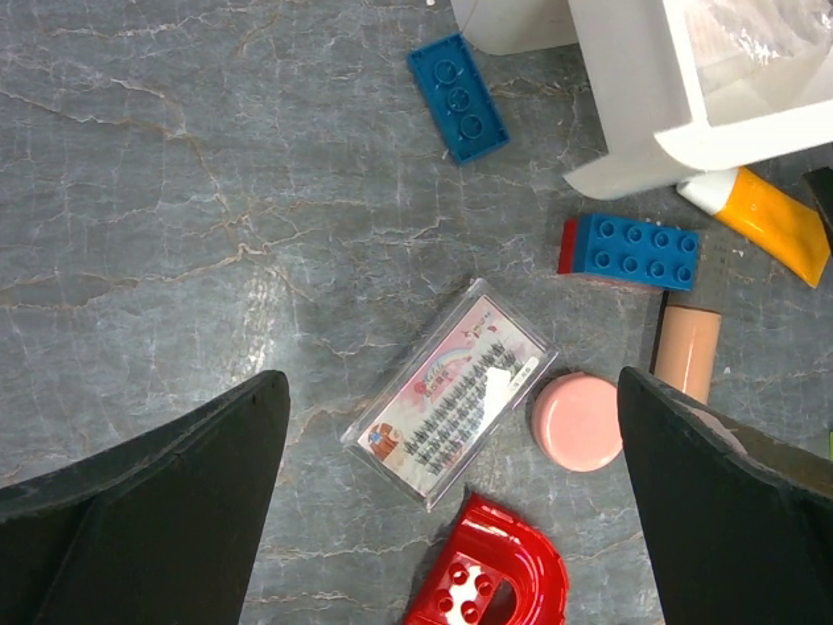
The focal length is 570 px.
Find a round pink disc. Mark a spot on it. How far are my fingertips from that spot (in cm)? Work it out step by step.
Where the fingertips would meet: at (450, 381), depth: about 14.9 cm
Round pink disc: at (574, 423), depth: about 32.1 cm
Forward = object depth - fingertip depth = 32.1 - 14.9 = 17.2 cm
Right of the fingertips: about 6.8 cm
Down from the fingertips: about 4.6 cm
Straight-line distance = sqrt(forward^2 + right^2 + down^2) = sqrt(17.2^2 + 6.8^2 + 4.6^2) = 19.1 cm
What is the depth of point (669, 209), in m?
0.347
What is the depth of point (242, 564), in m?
0.114
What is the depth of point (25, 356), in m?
0.279
